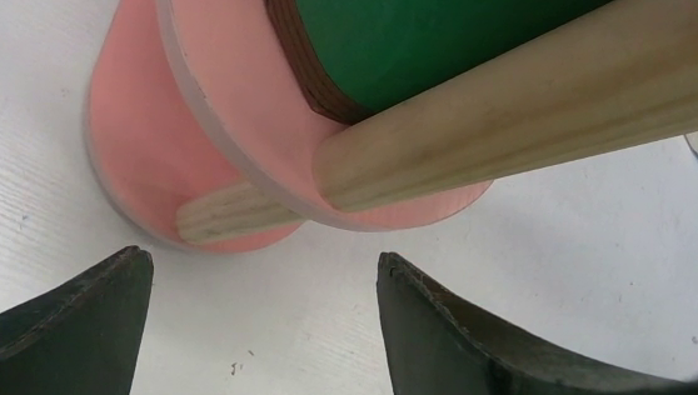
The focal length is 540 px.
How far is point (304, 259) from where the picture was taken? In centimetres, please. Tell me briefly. The range from the camera to point (304, 259) is 41 centimetres.
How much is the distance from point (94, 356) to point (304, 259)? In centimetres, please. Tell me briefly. The straight-line distance between point (94, 356) and point (304, 259) is 31 centimetres.
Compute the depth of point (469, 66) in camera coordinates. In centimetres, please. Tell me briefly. The camera is separated from point (469, 66) by 15 centimetres.
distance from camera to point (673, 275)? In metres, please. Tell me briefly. Looking through the camera, point (673, 275) is about 0.69 metres away.
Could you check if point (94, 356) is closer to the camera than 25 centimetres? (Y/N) Y
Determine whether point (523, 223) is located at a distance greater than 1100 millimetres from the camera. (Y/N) N
